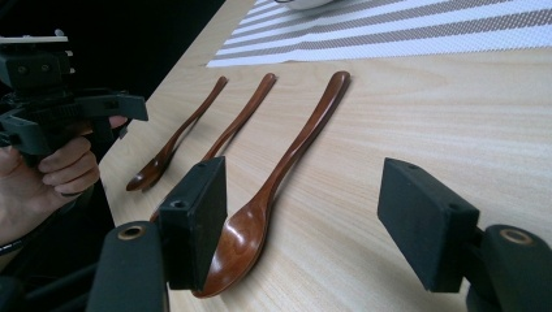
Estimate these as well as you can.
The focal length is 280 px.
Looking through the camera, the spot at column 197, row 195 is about 0.074 m away.
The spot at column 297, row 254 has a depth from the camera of 0.159 m.
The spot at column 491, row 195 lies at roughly 0.115 m from the camera.
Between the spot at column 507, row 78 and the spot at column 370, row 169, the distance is 0.078 m.
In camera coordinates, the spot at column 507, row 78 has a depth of 0.136 m.
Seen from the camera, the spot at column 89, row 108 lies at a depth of 0.286 m.
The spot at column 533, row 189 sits 0.107 m from the camera.
